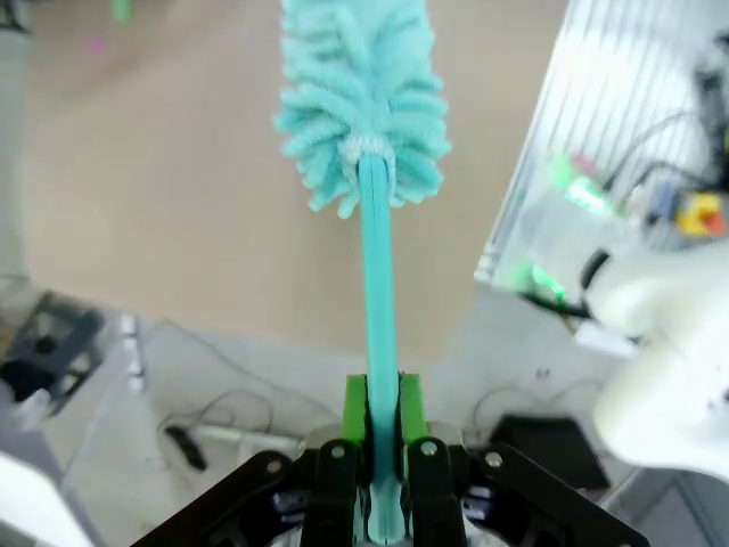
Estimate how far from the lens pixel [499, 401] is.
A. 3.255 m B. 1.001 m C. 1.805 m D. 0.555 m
C
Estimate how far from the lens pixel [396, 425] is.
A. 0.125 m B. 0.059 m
A
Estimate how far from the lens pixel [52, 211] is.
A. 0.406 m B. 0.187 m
A
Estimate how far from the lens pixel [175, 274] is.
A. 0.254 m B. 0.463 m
B
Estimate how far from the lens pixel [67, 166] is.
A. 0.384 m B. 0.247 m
A
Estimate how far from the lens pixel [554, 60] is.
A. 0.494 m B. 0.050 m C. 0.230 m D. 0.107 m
A
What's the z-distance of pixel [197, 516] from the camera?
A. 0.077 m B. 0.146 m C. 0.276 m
A
